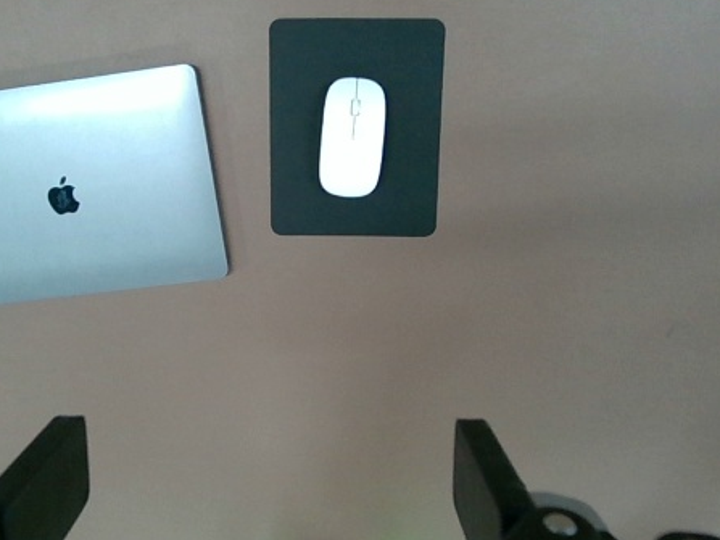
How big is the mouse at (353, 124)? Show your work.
True size ≈ 11.2 cm
Edge pixels: (347, 197), (357, 78)
Apparent size = √((357 − 347)² + (197 − 78)²) = 119 px
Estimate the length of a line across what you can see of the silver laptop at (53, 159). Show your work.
True size ≈ 21.1 cm
Edge pixels: (43, 85), (73, 294)
Apparent size = √((73 − 43)² + (294 − 85)²) = 211 px
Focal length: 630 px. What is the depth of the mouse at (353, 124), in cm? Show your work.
Depth = focal length × true size ÷ apparent size = 630 × 11.2 ÷ 119 = 59.3 cm
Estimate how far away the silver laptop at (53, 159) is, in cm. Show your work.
Depth = focal length × true size ÷ apparent size = 630 × 21.1 ÷ 211 = 63.0 cm
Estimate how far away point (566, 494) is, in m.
0.691
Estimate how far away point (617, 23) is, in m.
0.579
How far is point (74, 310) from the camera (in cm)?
65.3
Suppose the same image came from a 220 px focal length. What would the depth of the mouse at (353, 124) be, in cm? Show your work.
Depth = focal length × true size ÷ apparent size = 220 × 11.2 ÷ 119 = 20.7 cm
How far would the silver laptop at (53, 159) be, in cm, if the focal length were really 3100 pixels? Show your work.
Depth = focal length × true size ÷ apparent size = 3100 × 21.1 ÷ 211 = 310.0 cm
